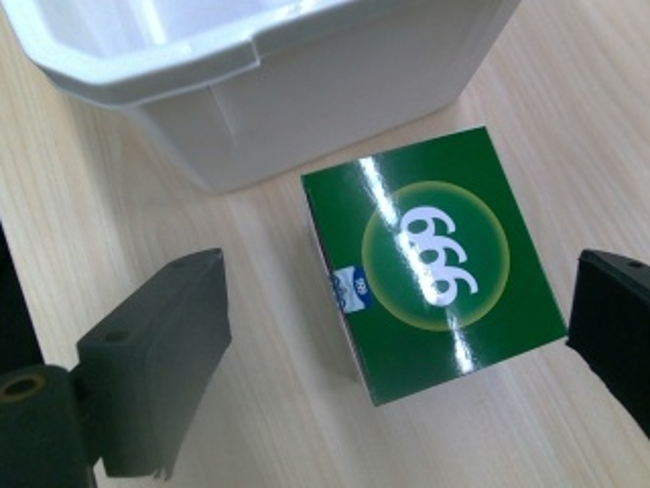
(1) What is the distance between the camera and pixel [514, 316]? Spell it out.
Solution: fifteen centimetres
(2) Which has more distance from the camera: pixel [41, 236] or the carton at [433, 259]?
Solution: pixel [41, 236]
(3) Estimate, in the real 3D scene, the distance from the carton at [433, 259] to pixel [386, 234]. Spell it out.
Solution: two centimetres
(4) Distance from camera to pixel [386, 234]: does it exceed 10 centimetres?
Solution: yes
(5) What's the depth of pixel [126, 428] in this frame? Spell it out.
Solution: seven centimetres
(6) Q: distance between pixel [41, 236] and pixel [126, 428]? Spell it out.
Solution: twenty centimetres
